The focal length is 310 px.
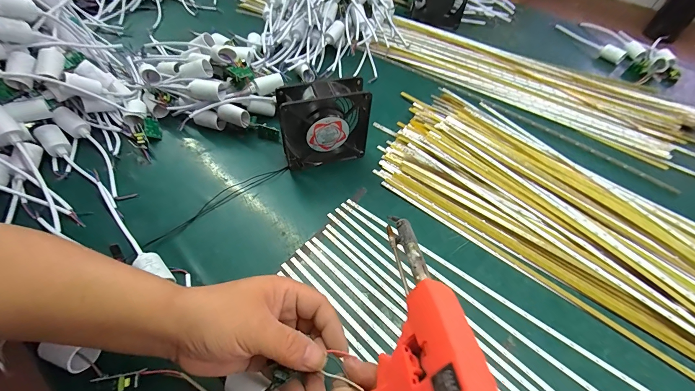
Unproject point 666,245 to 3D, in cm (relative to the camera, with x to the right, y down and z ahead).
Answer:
(37.5, 5.8, 36.5)

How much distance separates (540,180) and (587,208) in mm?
63

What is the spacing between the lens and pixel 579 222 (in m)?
0.392

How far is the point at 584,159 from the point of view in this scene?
51.0cm

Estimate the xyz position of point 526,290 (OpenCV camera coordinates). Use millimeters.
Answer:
(214, 113, 370)

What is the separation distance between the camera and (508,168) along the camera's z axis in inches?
17.28

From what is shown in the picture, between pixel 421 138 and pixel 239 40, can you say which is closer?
pixel 421 138

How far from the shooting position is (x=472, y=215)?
0.422 meters

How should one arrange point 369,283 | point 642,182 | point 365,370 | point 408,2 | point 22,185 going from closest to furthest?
point 365,370 → point 369,283 → point 22,185 → point 642,182 → point 408,2

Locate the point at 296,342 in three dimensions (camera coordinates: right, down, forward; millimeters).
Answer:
(-36, 104, 220)

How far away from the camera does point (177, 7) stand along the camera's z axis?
2.626ft

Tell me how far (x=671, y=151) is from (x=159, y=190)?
2.722ft

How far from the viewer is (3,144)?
41.7 centimetres

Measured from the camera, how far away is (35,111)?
443 millimetres

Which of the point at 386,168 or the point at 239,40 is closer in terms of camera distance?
the point at 386,168

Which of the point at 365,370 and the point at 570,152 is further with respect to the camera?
the point at 570,152

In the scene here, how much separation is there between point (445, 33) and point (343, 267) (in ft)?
2.080

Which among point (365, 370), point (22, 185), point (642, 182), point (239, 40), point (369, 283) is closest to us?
point (365, 370)

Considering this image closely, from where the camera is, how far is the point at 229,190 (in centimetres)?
43.2

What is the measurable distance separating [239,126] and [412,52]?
0.408 m

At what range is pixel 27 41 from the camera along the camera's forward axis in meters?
0.427

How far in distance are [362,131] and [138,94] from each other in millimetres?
400

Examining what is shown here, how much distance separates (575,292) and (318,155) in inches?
14.84
